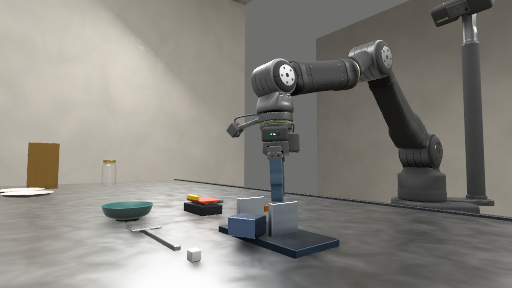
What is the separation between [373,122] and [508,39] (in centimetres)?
151.1

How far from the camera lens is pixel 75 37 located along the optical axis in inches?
95.15

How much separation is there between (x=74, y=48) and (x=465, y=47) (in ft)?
8.66

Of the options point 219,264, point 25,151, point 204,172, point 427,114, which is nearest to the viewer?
point 219,264

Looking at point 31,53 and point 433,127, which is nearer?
point 31,53

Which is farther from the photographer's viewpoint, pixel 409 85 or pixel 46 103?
pixel 409 85

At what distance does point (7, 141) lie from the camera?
6.963 ft

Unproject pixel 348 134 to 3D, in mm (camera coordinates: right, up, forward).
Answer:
(1276, 131, 4081)

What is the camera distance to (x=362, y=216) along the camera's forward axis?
72.2 cm

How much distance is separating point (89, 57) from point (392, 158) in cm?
336.4

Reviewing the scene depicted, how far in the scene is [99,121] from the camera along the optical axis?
8.198ft

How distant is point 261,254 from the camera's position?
1.384ft

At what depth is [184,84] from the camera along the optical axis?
9.837 ft

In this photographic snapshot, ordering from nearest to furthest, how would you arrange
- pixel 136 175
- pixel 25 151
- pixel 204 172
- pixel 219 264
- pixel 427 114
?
pixel 219 264 → pixel 25 151 → pixel 136 175 → pixel 204 172 → pixel 427 114

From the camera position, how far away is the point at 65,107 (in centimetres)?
235.2

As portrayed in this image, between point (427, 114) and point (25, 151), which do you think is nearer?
point (25, 151)

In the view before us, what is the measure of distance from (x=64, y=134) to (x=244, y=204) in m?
2.34

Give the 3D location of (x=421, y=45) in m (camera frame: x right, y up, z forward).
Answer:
(1.888, 1.123, 3.374)

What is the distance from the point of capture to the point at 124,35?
2.66m

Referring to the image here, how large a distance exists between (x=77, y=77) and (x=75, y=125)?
1.292 feet

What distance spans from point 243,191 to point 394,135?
0.67 meters

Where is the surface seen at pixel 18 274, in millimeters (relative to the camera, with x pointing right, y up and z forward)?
(-276, -152, 344)

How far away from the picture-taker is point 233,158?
3.33 m
